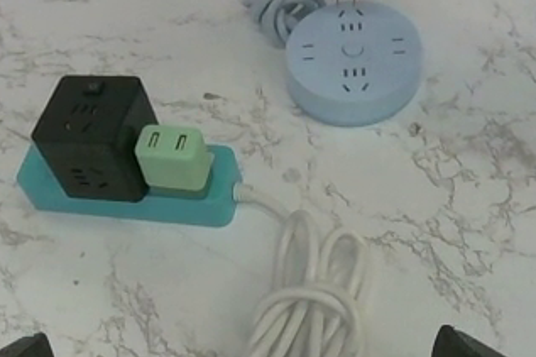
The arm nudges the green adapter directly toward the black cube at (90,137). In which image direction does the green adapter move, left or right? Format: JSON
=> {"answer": "left"}
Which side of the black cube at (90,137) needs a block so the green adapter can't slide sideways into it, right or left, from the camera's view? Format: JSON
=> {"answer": "right"}
